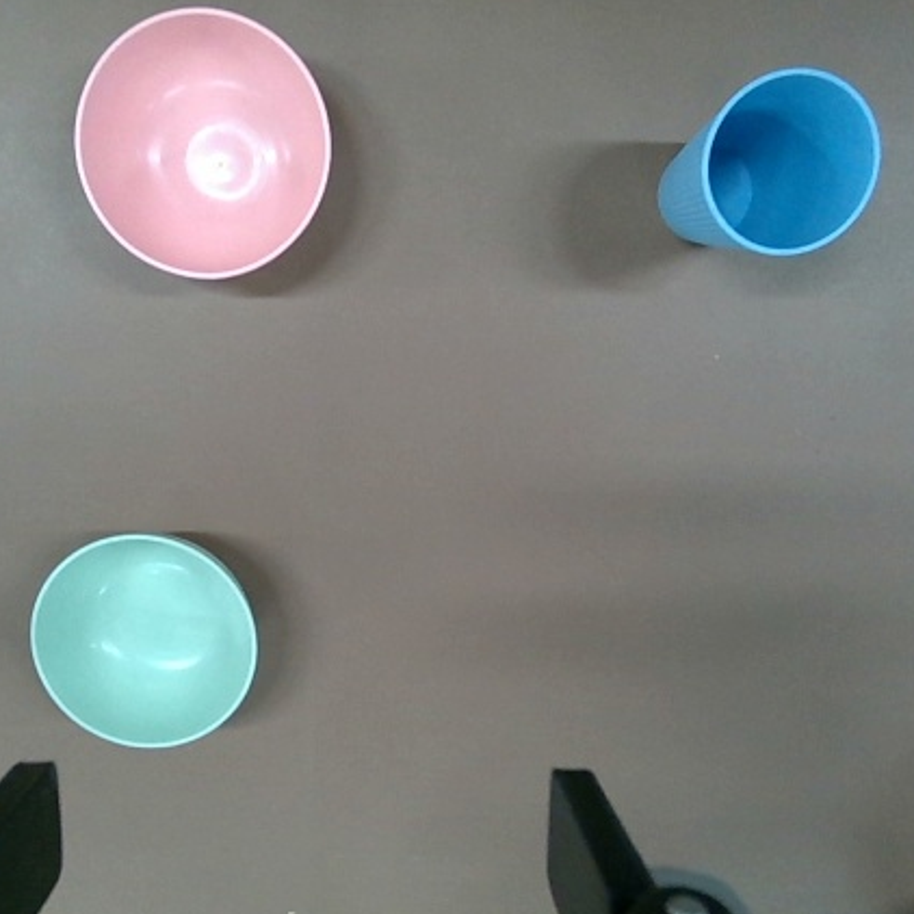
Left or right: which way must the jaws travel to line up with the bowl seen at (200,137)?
Left
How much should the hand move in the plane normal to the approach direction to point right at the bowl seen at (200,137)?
Left: 0.082 meters, up: 0.219 meters
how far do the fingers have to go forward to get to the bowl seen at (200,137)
0.343 meters
